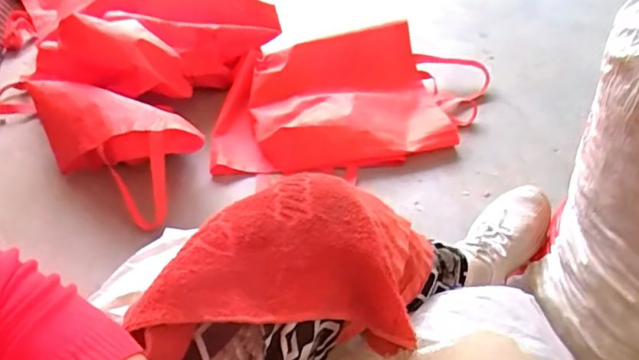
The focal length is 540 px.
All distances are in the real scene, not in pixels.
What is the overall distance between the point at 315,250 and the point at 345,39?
32.75 inches

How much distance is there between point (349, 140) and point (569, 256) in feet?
1.556

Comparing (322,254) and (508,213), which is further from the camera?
(508,213)

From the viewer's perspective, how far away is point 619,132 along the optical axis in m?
0.539

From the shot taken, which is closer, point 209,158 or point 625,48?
point 625,48

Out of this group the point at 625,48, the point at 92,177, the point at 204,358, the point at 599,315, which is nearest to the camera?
the point at 204,358

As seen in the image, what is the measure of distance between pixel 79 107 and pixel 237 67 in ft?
1.103

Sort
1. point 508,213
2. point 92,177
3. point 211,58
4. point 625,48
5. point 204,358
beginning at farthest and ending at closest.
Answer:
point 211,58 > point 92,177 > point 508,213 > point 625,48 > point 204,358

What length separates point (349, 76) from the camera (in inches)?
46.55

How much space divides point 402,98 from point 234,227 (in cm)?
82.9

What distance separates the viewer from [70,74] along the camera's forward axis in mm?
1119

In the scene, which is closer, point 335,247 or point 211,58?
point 335,247

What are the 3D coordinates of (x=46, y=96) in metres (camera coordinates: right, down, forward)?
(-0.522, -0.160, 1.033)

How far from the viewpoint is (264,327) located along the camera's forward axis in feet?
1.253

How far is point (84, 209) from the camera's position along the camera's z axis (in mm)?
1013

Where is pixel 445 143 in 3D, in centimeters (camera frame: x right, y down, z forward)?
(24.9, -7.2, 106.9)

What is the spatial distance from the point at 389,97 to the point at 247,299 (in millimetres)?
849

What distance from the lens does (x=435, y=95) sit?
3.777ft

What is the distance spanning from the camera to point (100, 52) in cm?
106.8

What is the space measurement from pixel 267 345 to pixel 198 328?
0.164 ft

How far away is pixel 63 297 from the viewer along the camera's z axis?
304 millimetres

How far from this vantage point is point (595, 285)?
0.644 m

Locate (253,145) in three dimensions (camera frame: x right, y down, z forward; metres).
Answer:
(-0.127, -0.068, 1.049)
